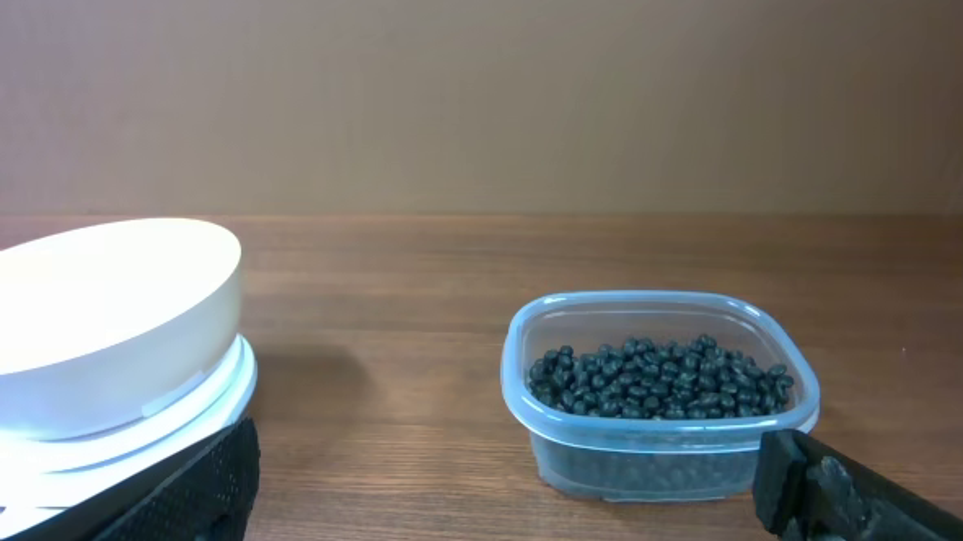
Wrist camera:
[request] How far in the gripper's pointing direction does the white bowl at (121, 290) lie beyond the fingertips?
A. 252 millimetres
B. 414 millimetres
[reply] A
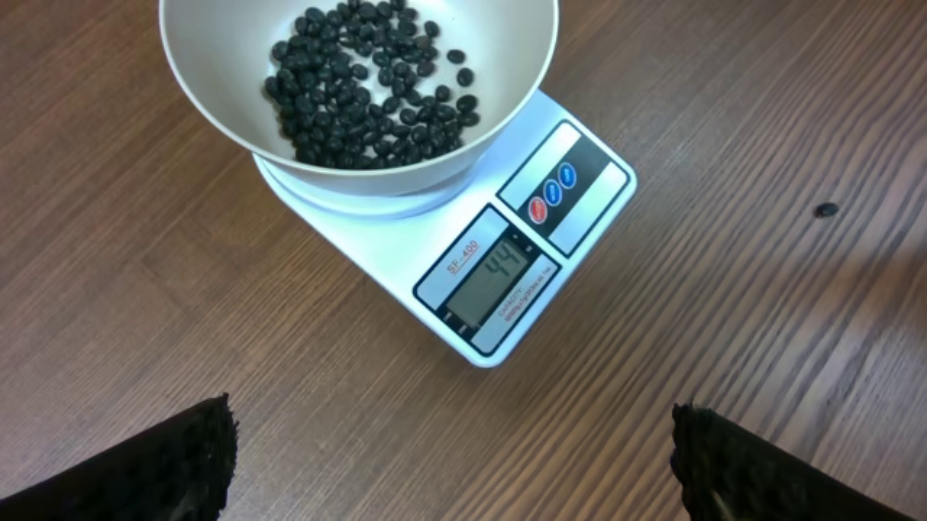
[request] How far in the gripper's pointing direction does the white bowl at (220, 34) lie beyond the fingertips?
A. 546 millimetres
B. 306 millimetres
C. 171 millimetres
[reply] C
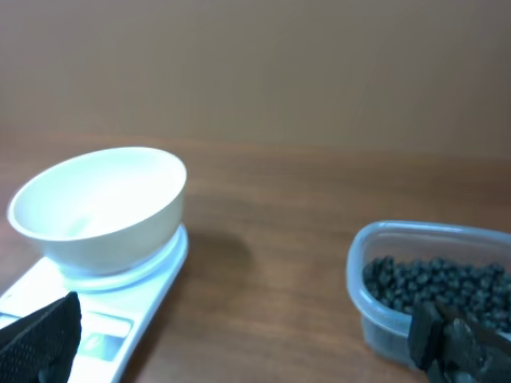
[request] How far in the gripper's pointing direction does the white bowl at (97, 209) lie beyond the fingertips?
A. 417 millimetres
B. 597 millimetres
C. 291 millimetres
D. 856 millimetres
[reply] C
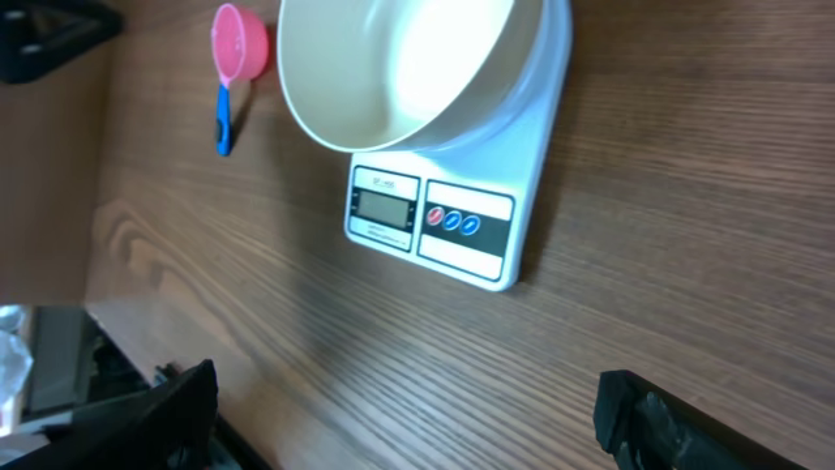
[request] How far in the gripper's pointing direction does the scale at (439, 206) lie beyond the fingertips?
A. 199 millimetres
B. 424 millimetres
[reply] A
